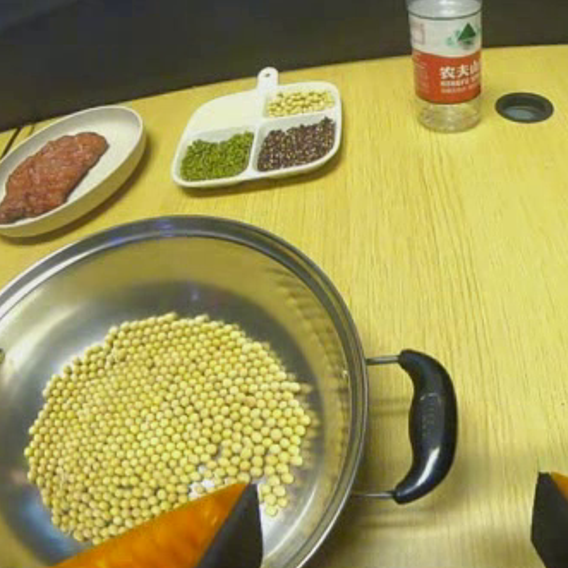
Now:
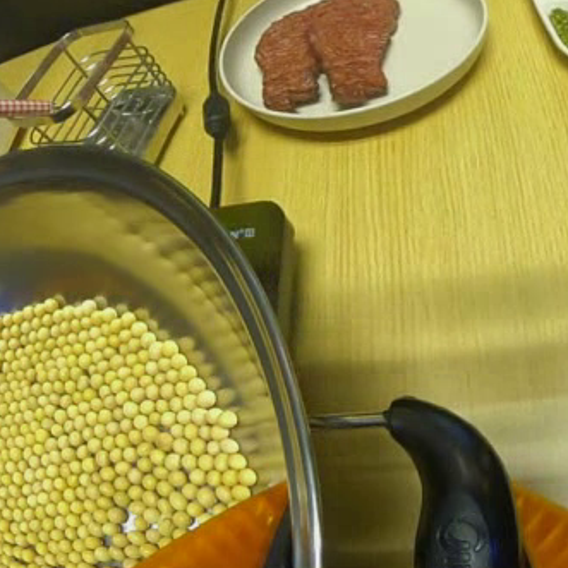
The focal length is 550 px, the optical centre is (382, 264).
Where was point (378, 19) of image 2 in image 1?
[80, 156]
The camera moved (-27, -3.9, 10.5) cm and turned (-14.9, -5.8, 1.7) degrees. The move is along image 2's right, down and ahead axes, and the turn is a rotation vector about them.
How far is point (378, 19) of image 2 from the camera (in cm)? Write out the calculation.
Same point in image 1: (80, 156)
Lens distortion: too large to triangulate
Depth ~ 38.7 cm
